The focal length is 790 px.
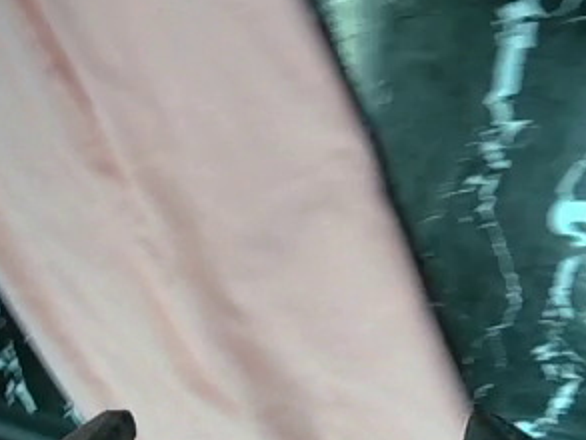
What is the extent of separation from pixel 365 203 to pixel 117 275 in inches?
5.27

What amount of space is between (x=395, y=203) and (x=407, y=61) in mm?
54

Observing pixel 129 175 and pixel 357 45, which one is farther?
pixel 129 175

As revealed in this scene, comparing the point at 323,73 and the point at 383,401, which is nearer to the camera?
the point at 323,73

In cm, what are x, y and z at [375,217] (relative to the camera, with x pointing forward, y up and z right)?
(30.8, 0.1, 3.2)

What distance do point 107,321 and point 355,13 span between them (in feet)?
0.651

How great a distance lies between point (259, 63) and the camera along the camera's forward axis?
0.295 m

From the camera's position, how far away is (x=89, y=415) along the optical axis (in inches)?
16.66

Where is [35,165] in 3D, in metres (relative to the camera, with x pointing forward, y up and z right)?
(0.362, 0.024, -0.117)

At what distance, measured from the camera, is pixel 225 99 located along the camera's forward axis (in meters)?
0.306

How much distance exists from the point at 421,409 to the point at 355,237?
0.084m

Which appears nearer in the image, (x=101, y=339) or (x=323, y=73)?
(x=323, y=73)

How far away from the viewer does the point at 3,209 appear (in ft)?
1.257

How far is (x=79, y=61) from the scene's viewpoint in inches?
12.79

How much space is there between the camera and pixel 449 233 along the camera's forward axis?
0.300m

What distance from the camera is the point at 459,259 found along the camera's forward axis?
0.303 metres

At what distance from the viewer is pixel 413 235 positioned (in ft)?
1.007
